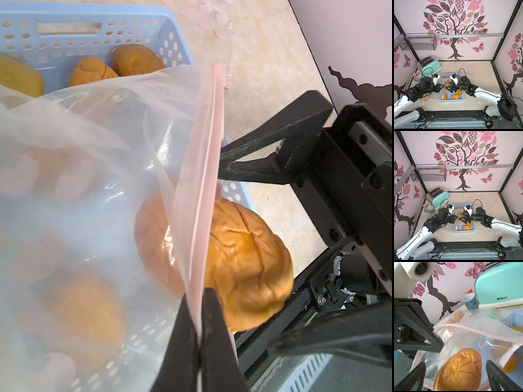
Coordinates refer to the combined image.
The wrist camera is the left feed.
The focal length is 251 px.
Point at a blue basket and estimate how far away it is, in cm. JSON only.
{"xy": [27, 12], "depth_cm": 23.7}
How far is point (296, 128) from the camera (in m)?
0.149
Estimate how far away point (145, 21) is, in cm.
31.7
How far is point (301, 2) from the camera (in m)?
0.741
